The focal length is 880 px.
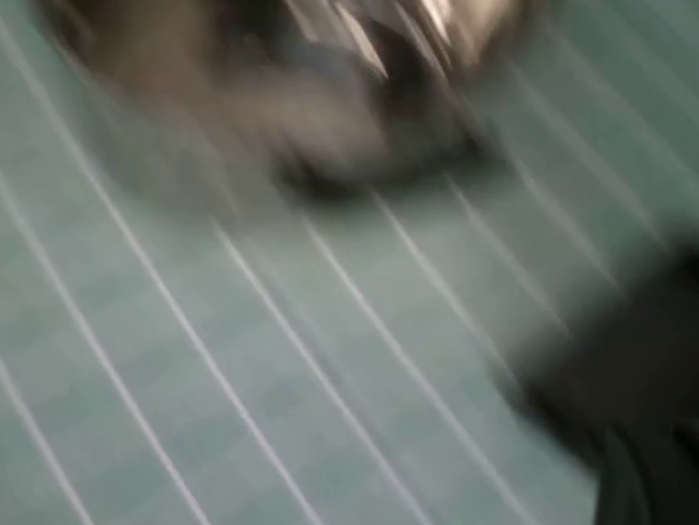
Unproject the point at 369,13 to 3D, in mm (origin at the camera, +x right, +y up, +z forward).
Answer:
(12, 144, 505)

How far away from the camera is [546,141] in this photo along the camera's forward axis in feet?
1.727

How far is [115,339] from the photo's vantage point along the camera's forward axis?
0.426m

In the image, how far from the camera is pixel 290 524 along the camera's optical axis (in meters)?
0.400

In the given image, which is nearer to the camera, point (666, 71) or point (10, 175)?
point (10, 175)

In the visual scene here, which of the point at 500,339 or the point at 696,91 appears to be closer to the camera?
the point at 500,339

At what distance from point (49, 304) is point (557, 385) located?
0.844ft

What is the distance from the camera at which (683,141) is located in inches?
21.34

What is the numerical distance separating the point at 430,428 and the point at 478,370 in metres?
0.041

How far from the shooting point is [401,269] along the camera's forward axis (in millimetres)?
469

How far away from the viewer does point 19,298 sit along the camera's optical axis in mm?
428

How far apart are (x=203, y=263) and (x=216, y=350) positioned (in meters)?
0.049

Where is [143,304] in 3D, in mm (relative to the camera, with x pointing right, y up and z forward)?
(-103, -21, 437)

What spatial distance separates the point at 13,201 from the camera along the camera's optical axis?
0.452 meters

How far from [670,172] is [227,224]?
10.42 inches

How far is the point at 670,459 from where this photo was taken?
10.3 centimetres

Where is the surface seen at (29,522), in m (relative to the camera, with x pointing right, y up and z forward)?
(-0.139, -0.113, 0.382)

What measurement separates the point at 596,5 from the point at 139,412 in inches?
15.56

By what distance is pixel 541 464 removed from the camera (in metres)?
0.432

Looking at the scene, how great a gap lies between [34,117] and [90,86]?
0.117 ft

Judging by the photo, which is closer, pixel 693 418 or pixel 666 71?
pixel 693 418
